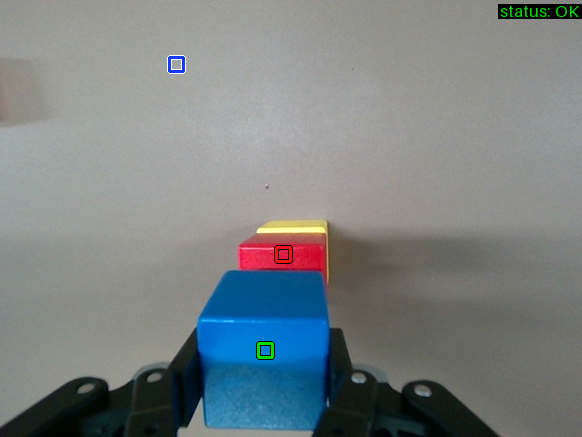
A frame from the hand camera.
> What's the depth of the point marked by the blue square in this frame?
About 28.6 cm.
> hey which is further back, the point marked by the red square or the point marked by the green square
The point marked by the red square.
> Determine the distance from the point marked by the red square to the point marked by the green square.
About 6.8 cm.
